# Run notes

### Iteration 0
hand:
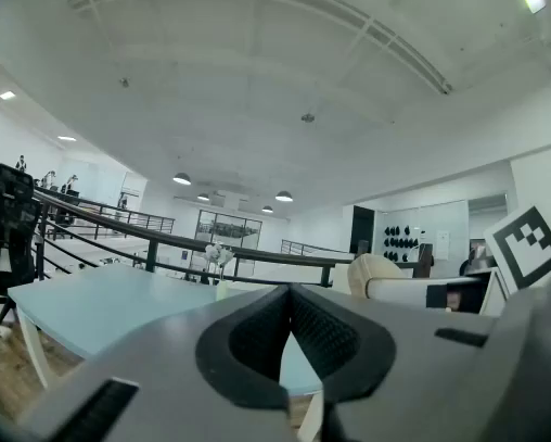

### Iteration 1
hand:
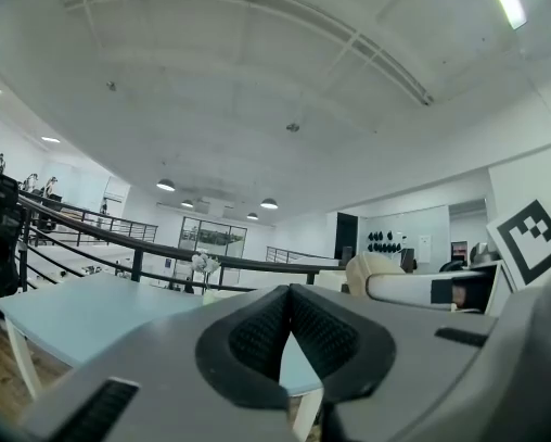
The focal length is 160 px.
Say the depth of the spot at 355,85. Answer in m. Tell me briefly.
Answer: 1.73 m from the camera.
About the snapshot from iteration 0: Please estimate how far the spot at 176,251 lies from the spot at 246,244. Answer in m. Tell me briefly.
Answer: About 3.11 m, straight-line.
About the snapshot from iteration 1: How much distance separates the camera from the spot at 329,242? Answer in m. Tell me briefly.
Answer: About 4.26 m from the camera.
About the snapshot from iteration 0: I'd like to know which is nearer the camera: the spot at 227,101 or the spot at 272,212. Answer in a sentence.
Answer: Pretty sure it's the spot at 227,101.
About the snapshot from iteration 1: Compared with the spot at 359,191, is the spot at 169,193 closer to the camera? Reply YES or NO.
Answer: NO.
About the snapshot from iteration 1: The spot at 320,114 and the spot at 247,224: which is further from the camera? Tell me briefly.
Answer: The spot at 247,224, I'd say.
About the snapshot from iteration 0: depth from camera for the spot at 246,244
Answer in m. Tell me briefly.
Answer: 6.81 m or so.
